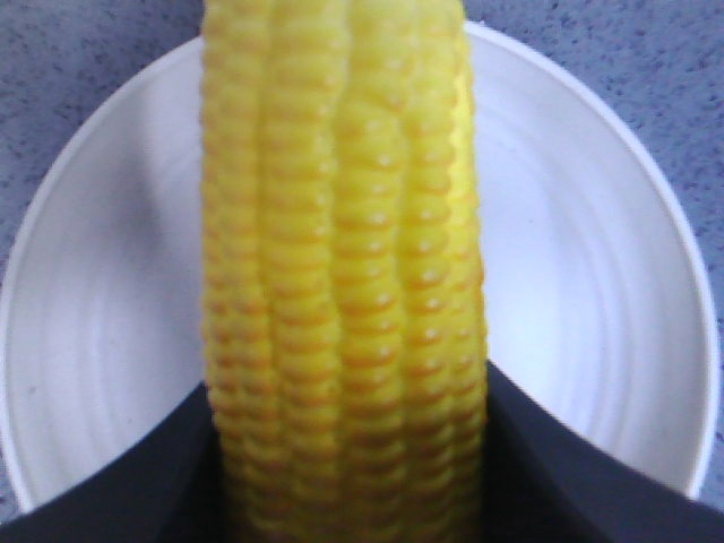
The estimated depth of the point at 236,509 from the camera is 89 millimetres.
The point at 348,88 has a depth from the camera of 72 millimetres.
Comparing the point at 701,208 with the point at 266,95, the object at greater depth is the point at 701,208.
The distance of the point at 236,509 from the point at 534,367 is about 113 millimetres.
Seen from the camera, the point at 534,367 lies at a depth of 173 millimetres.
